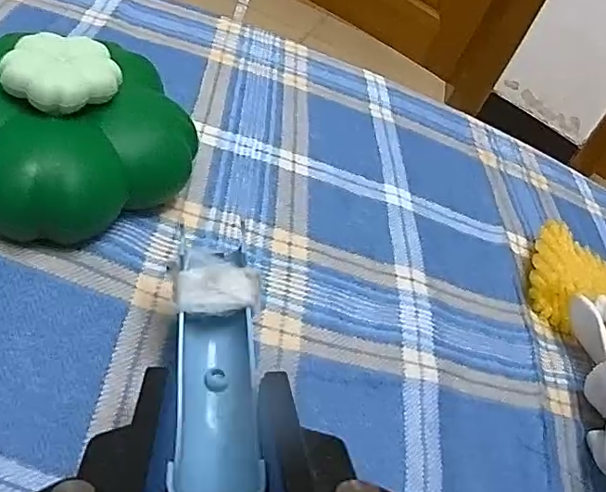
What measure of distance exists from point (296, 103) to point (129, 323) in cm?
15.1

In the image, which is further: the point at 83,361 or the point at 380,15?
the point at 380,15

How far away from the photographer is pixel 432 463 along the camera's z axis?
15.6 cm

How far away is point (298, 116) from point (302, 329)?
0.118m

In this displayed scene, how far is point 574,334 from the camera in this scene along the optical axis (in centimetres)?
21.6

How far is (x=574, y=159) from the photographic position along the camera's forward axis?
5.552 ft

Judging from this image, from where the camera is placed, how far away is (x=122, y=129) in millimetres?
164

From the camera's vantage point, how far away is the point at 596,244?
29.4 cm

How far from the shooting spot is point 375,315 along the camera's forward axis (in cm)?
18.8

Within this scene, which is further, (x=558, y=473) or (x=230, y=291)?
(x=558, y=473)

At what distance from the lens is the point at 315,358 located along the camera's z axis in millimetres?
167

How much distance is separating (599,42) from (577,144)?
13.65 inches

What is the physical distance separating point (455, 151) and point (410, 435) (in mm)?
176

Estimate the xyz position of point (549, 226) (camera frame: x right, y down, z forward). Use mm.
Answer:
(117, -9, 250)

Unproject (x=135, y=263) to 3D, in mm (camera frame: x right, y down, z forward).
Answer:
(-49, 5, 163)

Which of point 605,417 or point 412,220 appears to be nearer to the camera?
point 605,417

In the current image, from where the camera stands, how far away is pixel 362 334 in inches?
7.09

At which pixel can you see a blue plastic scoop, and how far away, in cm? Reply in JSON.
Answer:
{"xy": [216, 405], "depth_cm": 11.7}
